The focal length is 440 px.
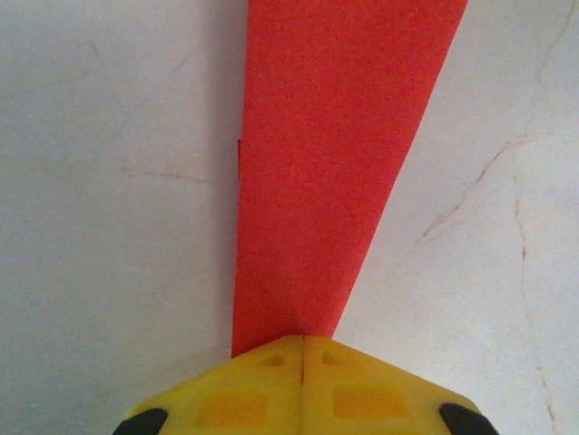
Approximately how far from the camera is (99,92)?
0.065 meters

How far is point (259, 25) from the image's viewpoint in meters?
0.073

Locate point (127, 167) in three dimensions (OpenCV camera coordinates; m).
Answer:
(-0.026, -0.008, 0.070)

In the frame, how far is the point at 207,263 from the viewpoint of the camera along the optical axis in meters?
0.081

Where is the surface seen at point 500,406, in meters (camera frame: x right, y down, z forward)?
(0.070, 0.062, 0.145)

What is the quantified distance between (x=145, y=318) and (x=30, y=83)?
0.042 meters

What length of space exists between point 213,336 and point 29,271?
0.034m

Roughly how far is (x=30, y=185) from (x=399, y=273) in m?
0.079

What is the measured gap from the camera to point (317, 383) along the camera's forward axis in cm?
7.1

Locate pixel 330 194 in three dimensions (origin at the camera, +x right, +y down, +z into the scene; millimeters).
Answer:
(8, -5, 89)

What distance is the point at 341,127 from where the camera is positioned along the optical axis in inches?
3.39

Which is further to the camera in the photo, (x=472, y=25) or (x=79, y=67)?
(x=472, y=25)

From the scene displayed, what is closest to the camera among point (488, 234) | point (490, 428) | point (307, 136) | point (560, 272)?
point (490, 428)

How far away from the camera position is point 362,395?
7.2cm

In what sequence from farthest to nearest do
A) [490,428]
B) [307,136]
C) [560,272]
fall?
[560,272], [307,136], [490,428]

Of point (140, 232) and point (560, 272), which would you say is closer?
point (140, 232)

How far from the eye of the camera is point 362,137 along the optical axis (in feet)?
0.293

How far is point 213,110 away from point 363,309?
5.8 centimetres

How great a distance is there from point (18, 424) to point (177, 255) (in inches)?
1.43

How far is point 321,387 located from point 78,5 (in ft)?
0.222

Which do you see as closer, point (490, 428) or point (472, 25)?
point (490, 428)

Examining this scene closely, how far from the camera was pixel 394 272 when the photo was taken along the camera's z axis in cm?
10.6

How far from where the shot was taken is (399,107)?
9.2cm
